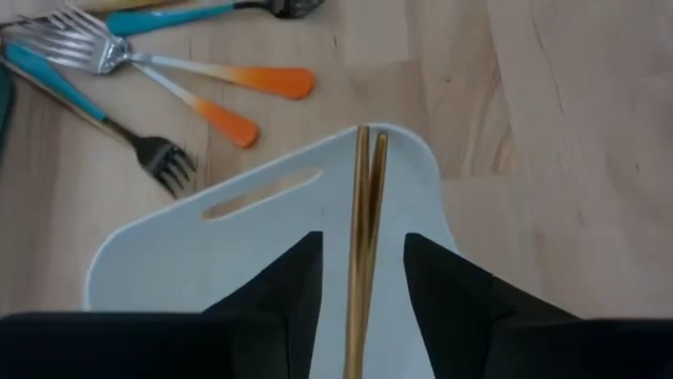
Prompt: How far into the scene is the white tray at column 210, row 253, counting from the camera? In m, please.
Response: 0.208 metres.

Prompt: Distance of the spot at pixel column 34, row 108 from the lens? In m, please.
Response: 0.243 metres.

Prompt: What's the z-distance of the spot at pixel column 111, row 81 from the camera? In m, please.
Response: 0.239 metres.

Prompt: How far away from the viewer does the spot at pixel column 259, row 264 sit? In m, please.
Response: 0.203 metres.

Prompt: Taking depth into account, what's the distance between the spot at pixel column 137, row 232 and the spot at pixel column 34, row 108? In m, please.
Response: 0.129 metres.

Prompt: How far are the spot at pixel column 310, row 41 and the white tray at column 210, row 253 from each other? In m, please.
Response: 0.151 metres.

